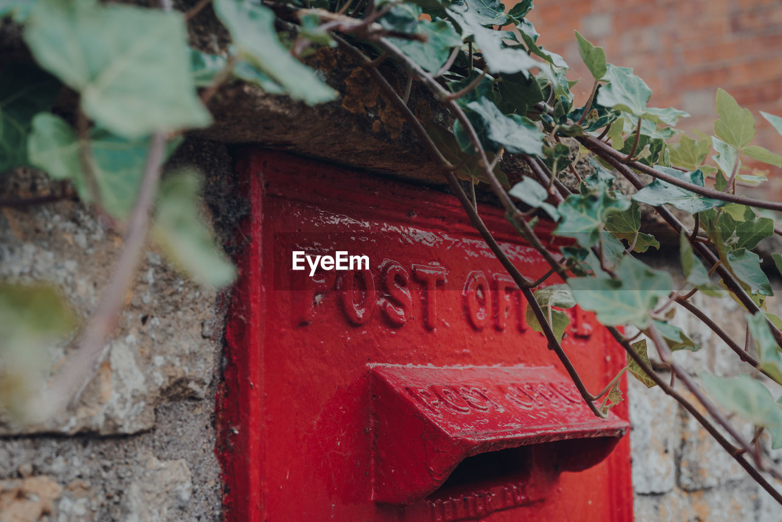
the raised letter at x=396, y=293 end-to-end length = 0.046 m
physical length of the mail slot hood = 0.167 m
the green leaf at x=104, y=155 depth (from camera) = 0.318 m
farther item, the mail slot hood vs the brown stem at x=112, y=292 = the mail slot hood
